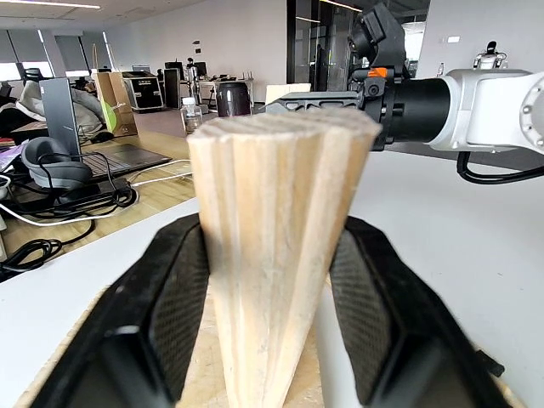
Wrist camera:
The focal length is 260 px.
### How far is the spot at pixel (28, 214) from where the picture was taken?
51.6 cm

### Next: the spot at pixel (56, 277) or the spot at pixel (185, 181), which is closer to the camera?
the spot at pixel (56, 277)

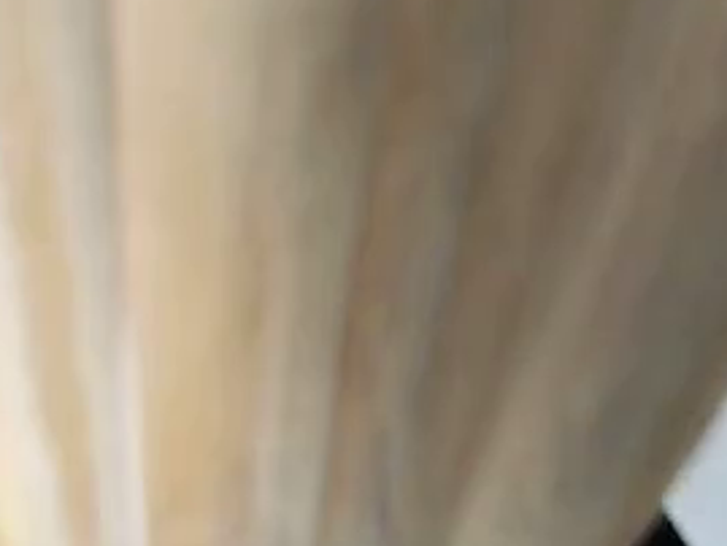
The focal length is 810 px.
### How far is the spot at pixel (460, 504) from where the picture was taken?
5.5 cm

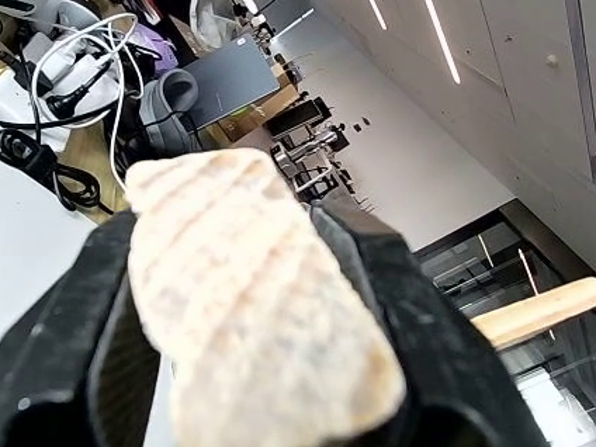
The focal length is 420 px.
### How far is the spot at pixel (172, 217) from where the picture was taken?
6.9 cm

